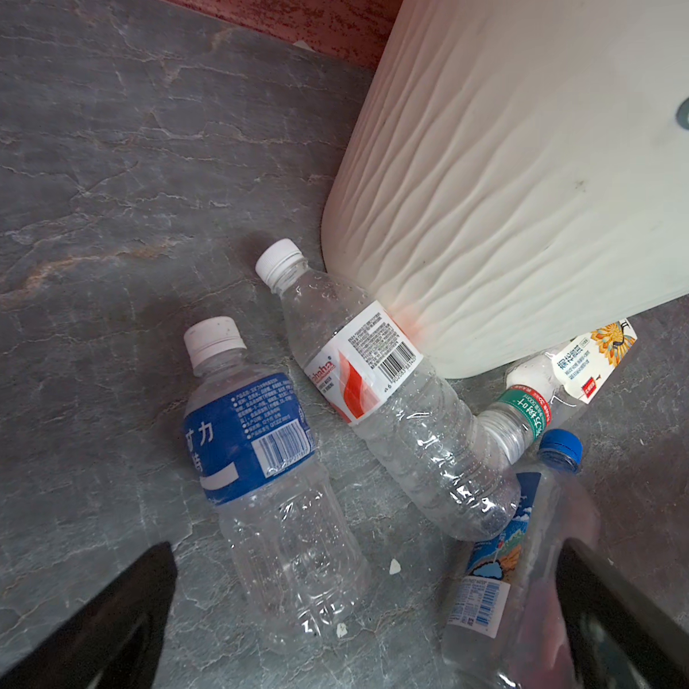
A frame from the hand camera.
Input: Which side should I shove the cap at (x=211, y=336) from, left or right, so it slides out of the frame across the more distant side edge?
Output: left
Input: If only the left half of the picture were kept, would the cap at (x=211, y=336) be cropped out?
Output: no
